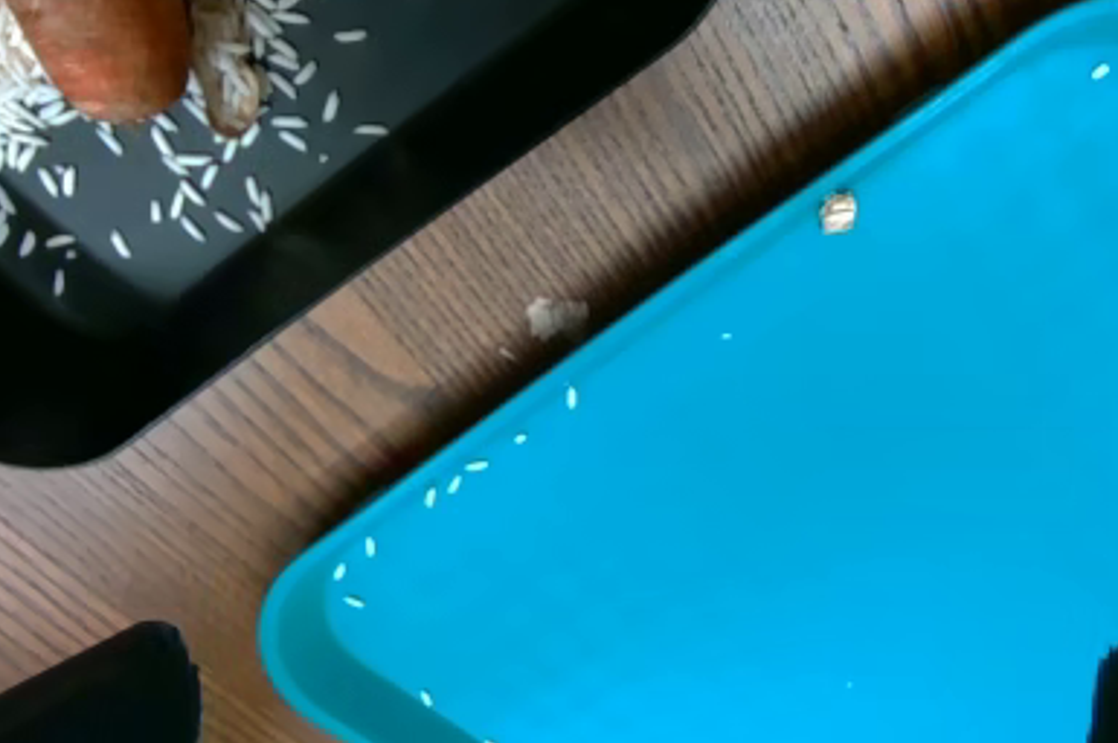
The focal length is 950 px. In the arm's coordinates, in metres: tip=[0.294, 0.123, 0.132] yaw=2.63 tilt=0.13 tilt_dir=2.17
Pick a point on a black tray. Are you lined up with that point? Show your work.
Black tray: pixel (27, 372)
Where the gripper would land: (572, 187)
Offset right in the picture ~ -0.122 m
Offset up in the picture ~ -0.033 m
Picture right, in the arm's axes = (cos(yaw), sin(yaw)) = (cos(2.63), sin(2.63)) = (-0.872, 0.490)
Picture up, in the arm's axes = (-sin(yaw), cos(yaw)) = (-0.490, -0.872)
Move = offset right * picture right + offset up * picture up = -0.122 * (-0.872, 0.490) + (-0.033) * (-0.490, -0.872) = (0.123, -0.031) m
Goal = tip + move = (0.294, 0.123) + (0.123, -0.031) = (0.417, 0.092) m
Length of the move = sqrt(0.123**2 + (-0.031)**2) = 0.127 m
Lined up (within 0.02 m)? 0.127 >= 0.02, so no
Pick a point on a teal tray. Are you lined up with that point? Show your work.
Teal tray: pixel (988, 436)
Where the gripper would land: (572, 187)
Offset right in the picture ~ 0.114 m
Offset up in the picture ~ -0.076 m
Picture right, in the arm's axes = (cos(yaw), sin(yaw)) = (cos(2.63), sin(2.63)) = (-0.872, 0.490)
Picture up, in the arm's axes = (-sin(yaw), cos(yaw)) = (-0.490, -0.872)
Move = offset right * picture right + offset up * picture up = 0.114 * (-0.872, 0.490) + (-0.076) * (-0.490, -0.872) = (-0.062, 0.122) m
Goal = tip + move = (0.294, 0.123) + (-0.062, 0.122) = (0.232, 0.245) m
Length of the move = sqrt((-0.062)**2 + 0.122**2) = 0.137 m
Lined up (within 0.02 m)? 0.137 >= 0.02, so no
